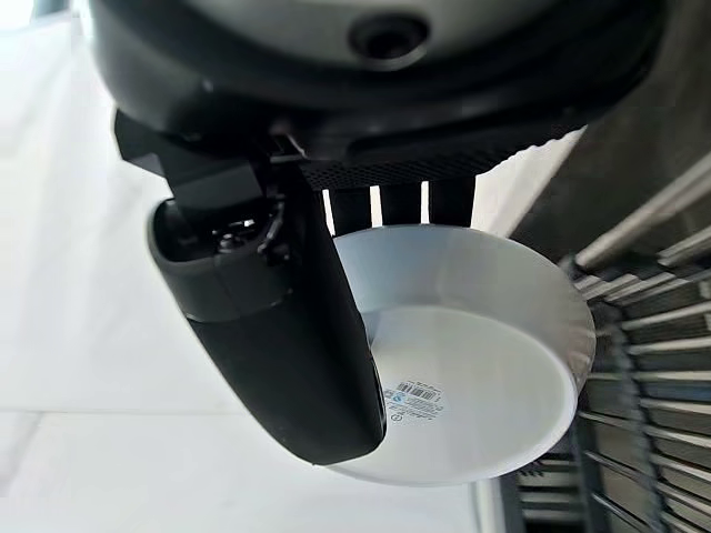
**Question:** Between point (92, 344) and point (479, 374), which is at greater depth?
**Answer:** point (92, 344)

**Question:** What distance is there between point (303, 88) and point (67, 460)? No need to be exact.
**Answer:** 72cm

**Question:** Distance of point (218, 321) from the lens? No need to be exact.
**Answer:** 6cm

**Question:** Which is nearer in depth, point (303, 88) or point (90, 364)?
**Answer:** point (303, 88)

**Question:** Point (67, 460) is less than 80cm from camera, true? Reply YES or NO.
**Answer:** YES

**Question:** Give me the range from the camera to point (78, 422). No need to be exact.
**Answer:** 53cm

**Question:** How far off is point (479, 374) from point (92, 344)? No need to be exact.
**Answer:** 66cm

